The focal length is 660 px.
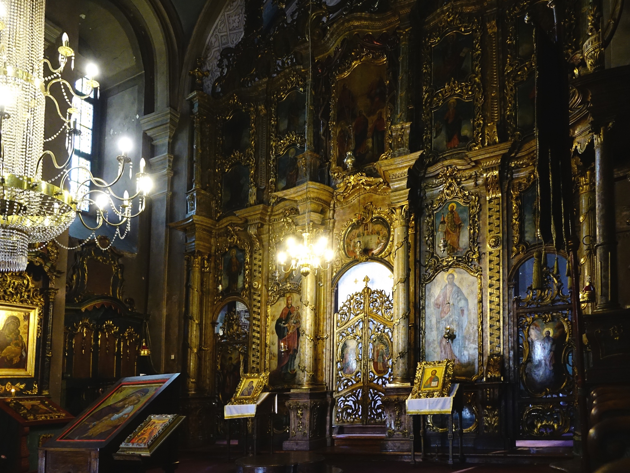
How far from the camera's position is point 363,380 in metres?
11.5

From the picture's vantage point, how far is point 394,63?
12222mm

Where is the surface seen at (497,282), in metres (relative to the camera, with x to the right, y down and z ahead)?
(2.84, 0.72, 10.31)

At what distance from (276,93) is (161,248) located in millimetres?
4100

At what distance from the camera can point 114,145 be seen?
48.3 ft

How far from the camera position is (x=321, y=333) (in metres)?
12.1

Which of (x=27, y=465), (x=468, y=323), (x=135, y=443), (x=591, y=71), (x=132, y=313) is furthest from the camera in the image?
(x=132, y=313)

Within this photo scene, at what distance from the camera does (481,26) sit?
37.0ft

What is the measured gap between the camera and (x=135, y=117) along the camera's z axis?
1482 cm

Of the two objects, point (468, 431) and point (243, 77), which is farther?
point (243, 77)

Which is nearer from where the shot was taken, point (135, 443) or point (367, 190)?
point (135, 443)

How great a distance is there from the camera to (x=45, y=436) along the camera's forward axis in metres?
9.09

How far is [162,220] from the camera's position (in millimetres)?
14196

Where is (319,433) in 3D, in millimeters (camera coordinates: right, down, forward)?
(86, 3429, 11478)

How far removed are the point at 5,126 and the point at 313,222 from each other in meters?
6.55

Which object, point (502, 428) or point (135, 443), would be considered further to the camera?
point (502, 428)

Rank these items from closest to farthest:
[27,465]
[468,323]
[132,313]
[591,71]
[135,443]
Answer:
[135,443] → [591,71] → [27,465] → [468,323] → [132,313]

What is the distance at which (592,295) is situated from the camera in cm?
728

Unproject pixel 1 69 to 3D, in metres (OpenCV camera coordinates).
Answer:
(-2.96, -1.58, 6.20)

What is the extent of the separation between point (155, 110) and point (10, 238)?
8.46 m

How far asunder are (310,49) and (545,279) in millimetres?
6235

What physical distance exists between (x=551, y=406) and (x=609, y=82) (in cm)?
523

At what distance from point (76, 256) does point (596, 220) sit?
919 cm
